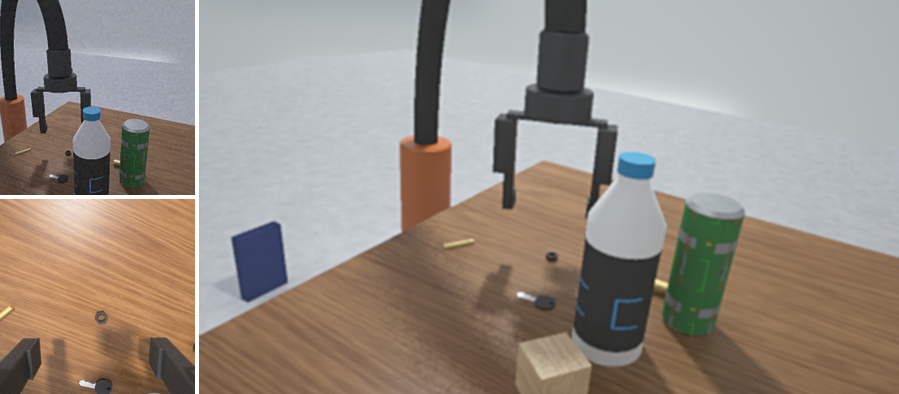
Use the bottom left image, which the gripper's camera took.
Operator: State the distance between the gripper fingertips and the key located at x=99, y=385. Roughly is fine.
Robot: 10 cm
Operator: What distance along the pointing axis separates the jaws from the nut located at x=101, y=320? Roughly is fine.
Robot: 6 cm
